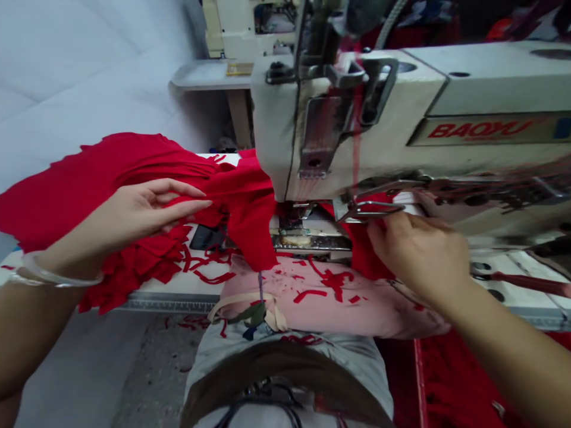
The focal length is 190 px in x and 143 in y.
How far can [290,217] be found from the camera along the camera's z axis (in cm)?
28.7

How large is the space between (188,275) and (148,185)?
0.226 metres

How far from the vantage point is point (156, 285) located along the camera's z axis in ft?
0.956

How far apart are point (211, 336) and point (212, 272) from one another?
229 millimetres

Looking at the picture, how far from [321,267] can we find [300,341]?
0.890 ft

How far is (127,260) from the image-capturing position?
26.9cm

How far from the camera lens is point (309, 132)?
107mm

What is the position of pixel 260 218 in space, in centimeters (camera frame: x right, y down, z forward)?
(-3.6, 0.9, 25.4)

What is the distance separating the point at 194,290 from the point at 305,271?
193 millimetres

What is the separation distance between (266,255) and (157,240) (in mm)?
193

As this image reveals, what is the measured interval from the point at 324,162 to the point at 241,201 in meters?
0.169

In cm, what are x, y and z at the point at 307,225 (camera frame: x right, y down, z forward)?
(3.1, 2.3, 27.8)

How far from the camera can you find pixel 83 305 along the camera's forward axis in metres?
0.264

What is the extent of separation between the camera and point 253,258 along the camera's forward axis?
0.249 metres

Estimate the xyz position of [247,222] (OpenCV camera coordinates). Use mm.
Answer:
(-54, 15, 252)

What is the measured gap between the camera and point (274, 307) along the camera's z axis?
28.1 centimetres

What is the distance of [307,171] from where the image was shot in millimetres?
135

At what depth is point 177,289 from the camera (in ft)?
0.950
